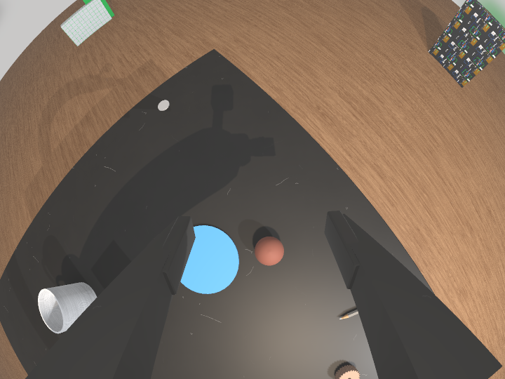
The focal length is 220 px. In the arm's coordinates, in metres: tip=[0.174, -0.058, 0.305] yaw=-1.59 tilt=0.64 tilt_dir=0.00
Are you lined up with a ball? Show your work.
Ball: pixel (268, 250)
Going straight down, the gripper lands at: (261, 231)
Error right in the image ≈ 0.007 m
Error up in the image ≈ -0.026 m
Image right, in the arm's axes = (cos(yaw), sin(yaw)) = (cos(-1.59), sin(-1.59)) = (-0.019, -1.000)
Image up, in the arm's axes = (-sin(yaw), cos(yaw)) = (1.000, -0.019)
Move = error right × image right + error up × image up = 0.007 × (-0.019, -1.000) + (-0.026) × (1.000, -0.019) = (-0.026, -0.007) m
Target = tip + move = (0.174, -0.058) + (-0.026, -0.007) = (0.148, -0.065) m
Length of the move = √((-0.026)² + (-0.007)²) = 0.027 m
Lined up (within 0.02 m)? 0.027 ≥ 0.02, so no
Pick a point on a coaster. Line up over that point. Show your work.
Coaster: pixel (210, 261)
Going straight down, the gripper lands at: (261, 231)
Error right in the image ≈ -0.076 m
Error up in the image ≈ -0.042 m
Image right, in the arm's axes = (cos(yaw), sin(yaw)) = (cos(-1.59), sin(-1.59)) = (-0.019, -1.000)
Image up, in the arm's axes = (-sin(yaw), cos(yaw)) = (1.000, -0.019)
Move = error right × image right + error up × image up = -0.076 × (-0.019, -1.000) + (-0.042) × (1.000, -0.019) = (-0.041, 0.077) m
Target = tip + move = (0.174, -0.058) + (-0.041, 0.077) = (0.133, 0.019) m
Length of the move = √((-0.041)² + 0.077²) = 0.087 m
Lined up already (within 0.02 m)? 0.087 ≥ 0.02, so no
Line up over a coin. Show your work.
Coin: pixel (163, 105)
Going straight down, the gripper lands at: (261, 231)
Error right in the image ≈ -0.169 m
Error up in the image ≈ 0.226 m
Image right, in the arm's axes = (cos(yaw), sin(yaw)) = (cos(-1.59), sin(-1.59)) = (-0.019, -1.000)
Image up, in the arm's axes = (-sin(yaw), cos(yaw)) = (1.000, -0.019)
Move = error right × image right + error up × image up = -0.169 × (-0.019, -1.000) + 0.226 × (1.000, -0.019) = (0.229, 0.165) m
Target = tip + move = (0.174, -0.058) + (0.229, 0.165) = (0.403, 0.107) m
Length of the move = √(0.229² + 0.165²) = 0.282 m
Lined up already (within 0.02 m)? 0.282 ≥ 0.02, so no
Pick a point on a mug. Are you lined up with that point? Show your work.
Mug: pixel (68, 303)
Going straight down, the gripper lands at: (261, 231)
Error right in the image ≈ -0.304 m
Error up in the image ≈ -0.123 m
Image right, in the arm's axes = (cos(yaw), sin(yaw)) = (cos(-1.59), sin(-1.59)) = (-0.019, -1.000)
Image up, in the arm's axes = (-sin(yaw), cos(yaw)) = (1.000, -0.019)
Move = error right × image right + error up × image up = -0.304 × (-0.019, -1.000) + (-0.123) × (1.000, -0.019) = (-0.117, 0.306) m
Target = tip + move = (0.174, -0.058) + (-0.117, 0.306) = (0.057, 0.248) m
Length of the move = √((-0.117)² + 0.306²) = 0.328 m
Lined up (within 0.02 m)? 0.328 ≥ 0.02, so no
